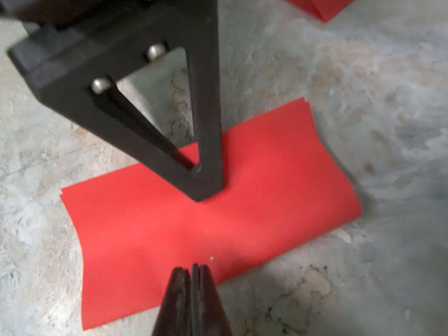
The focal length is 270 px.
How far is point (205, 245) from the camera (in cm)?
11.5
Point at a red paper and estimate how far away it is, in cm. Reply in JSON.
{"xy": [286, 198], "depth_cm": 11.7}
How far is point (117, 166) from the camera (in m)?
0.145
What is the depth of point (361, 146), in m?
0.125
